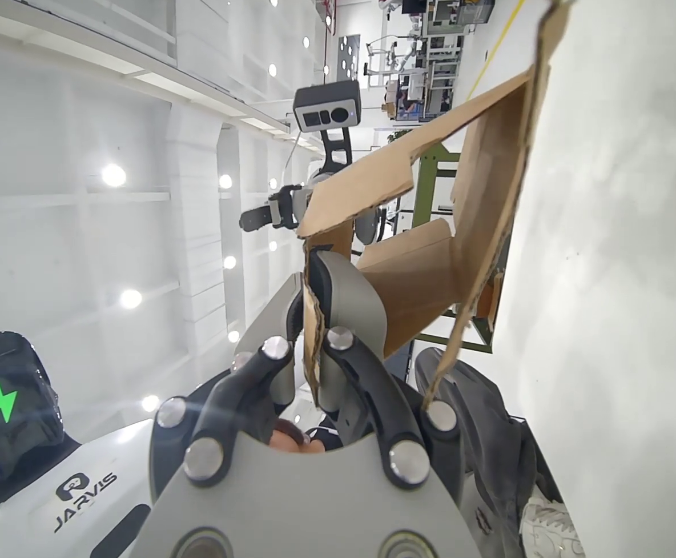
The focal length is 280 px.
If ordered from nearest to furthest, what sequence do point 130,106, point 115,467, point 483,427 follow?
point 115,467 < point 483,427 < point 130,106

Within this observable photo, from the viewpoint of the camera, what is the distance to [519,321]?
0.459m

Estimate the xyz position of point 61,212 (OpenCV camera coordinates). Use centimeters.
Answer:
(-311.0, -74.8, 266.1)

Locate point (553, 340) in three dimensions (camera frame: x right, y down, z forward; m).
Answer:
(0.274, 0.079, 0.354)

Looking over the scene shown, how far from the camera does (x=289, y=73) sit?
196.65 inches

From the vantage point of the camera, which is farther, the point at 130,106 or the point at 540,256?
the point at 130,106

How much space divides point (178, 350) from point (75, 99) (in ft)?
11.623

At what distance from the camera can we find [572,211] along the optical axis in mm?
332

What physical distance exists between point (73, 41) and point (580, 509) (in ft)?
13.774

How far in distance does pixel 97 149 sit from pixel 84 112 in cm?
41.7

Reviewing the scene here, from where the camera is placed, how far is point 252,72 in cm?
424.3

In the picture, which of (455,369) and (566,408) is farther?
(455,369)

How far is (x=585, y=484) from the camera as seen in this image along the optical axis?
0.260m

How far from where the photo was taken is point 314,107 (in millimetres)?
260

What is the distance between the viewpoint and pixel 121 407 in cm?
344.7

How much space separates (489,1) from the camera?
7.541ft

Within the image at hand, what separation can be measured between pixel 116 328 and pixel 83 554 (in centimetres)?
409.1

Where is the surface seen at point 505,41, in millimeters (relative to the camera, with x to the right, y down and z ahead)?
(1320, -1857, 2029)

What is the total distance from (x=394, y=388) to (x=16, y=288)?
4.086 metres

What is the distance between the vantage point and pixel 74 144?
2679 mm

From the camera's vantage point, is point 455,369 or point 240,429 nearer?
point 240,429

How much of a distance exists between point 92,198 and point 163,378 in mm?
2691

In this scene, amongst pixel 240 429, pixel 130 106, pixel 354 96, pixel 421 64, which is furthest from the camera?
pixel 421 64
